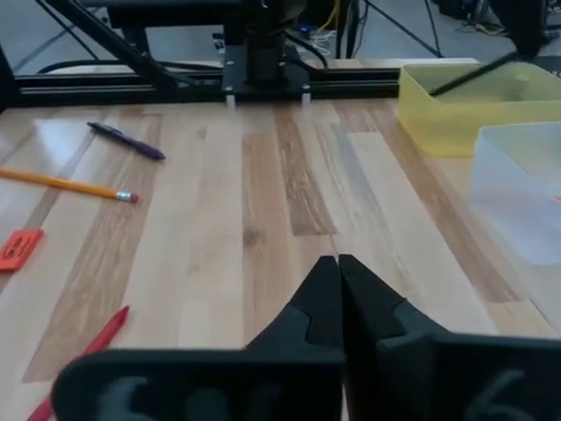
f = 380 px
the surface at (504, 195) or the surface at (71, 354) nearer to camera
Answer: the surface at (71, 354)
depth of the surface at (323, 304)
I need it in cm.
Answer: 7.5 centimeters
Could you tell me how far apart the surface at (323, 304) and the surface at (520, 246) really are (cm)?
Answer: 30.6 centimeters
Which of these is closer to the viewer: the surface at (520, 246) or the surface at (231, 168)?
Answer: the surface at (520, 246)
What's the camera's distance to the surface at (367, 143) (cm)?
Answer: 45.9 centimeters
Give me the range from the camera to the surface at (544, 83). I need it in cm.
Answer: 47.9 centimeters
